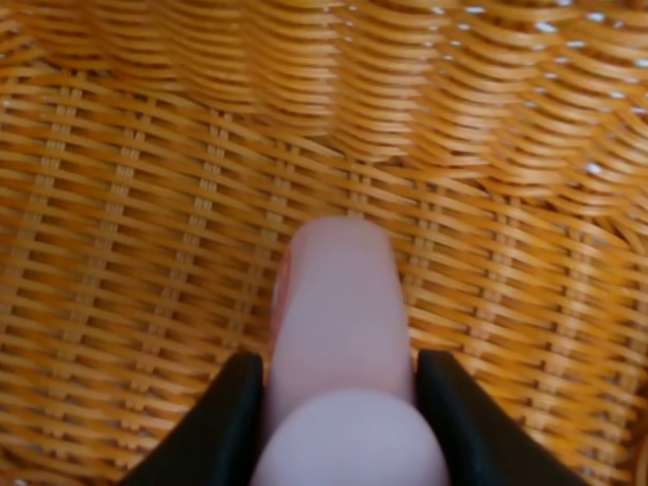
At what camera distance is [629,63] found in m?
0.135

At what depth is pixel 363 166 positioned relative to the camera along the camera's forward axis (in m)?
0.187

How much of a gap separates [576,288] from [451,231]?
4.0 cm

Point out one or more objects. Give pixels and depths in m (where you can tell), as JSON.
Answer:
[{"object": "basket weave", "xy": [133, 233], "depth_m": 0.188}, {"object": "pink bottle", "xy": [341, 354]}]

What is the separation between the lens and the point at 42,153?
0.188m

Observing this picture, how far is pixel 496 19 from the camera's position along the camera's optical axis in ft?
0.440

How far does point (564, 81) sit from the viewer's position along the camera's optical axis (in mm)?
146

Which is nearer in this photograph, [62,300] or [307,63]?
[307,63]

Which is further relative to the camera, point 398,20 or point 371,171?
point 371,171

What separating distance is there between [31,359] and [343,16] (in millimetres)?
134

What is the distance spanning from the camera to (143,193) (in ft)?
0.615

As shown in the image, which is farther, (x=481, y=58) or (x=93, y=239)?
(x=93, y=239)

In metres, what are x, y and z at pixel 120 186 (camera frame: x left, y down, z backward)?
(0.061, -0.018, -0.188)

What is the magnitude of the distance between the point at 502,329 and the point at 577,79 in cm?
7.6

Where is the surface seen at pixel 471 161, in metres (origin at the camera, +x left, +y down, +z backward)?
(-0.043, -0.025, -0.178)

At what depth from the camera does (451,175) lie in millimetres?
183

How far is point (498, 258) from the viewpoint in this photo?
186 millimetres

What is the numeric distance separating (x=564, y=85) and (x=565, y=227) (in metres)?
0.053
